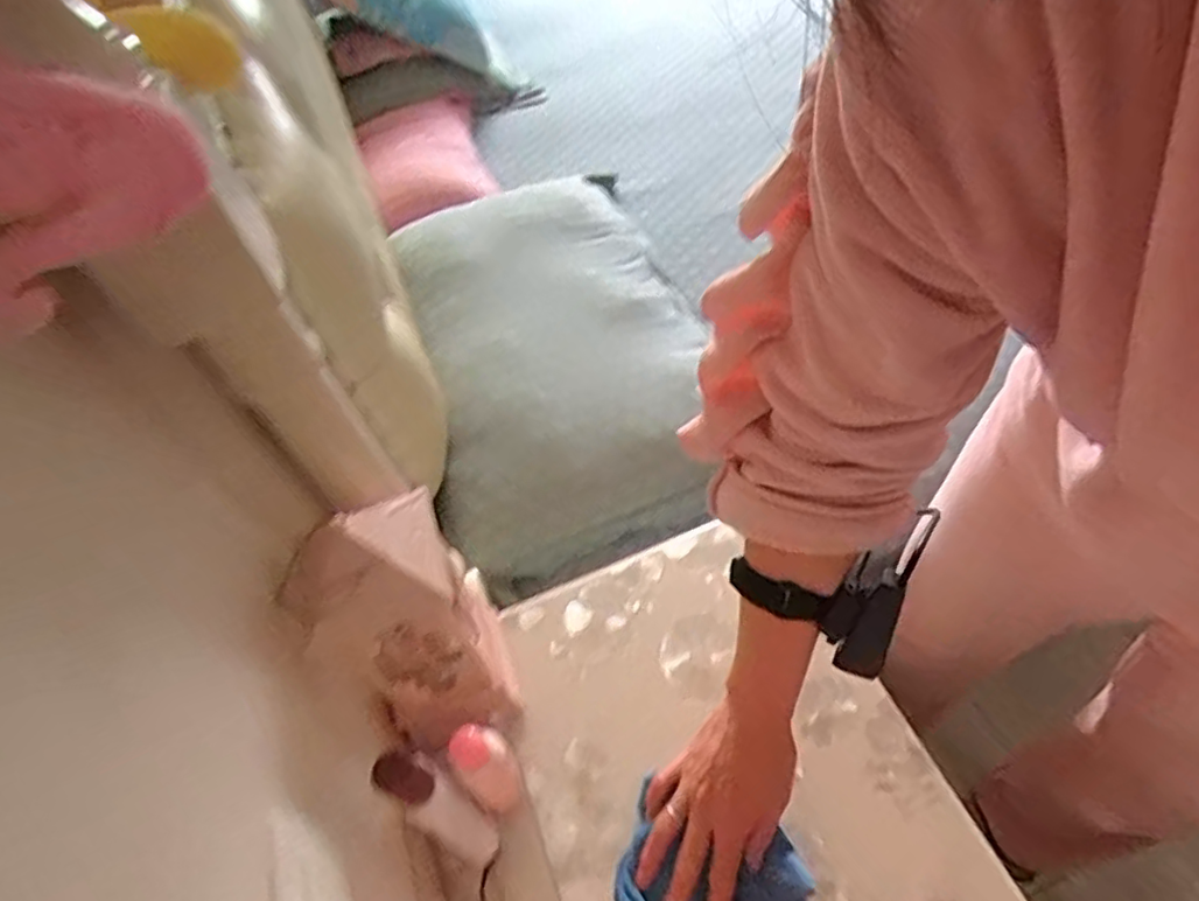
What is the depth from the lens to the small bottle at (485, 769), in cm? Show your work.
Edge pixels: (454, 733), (519, 802)
Actual size parallel to the image plane ≈ 7.4 cm
Size in the image = √((519 - 454)² + (802 - 733)²) = 95 px
Focal length ≈ 700 px
Depth = focal length · actual size / size in the image = 700 · 7.4 / 95 = 54.5 cm
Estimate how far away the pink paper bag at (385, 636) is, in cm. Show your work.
Edge pixels: (369, 506), (502, 729)
Actual size parallel to the image plane ≈ 20.5 cm
Size in the image = √((502 - 369)² + (729 - 506)²) = 260 px
Depth = focal length · actual size / size in the image = 700 · 20.5 / 260 = 55.2 cm
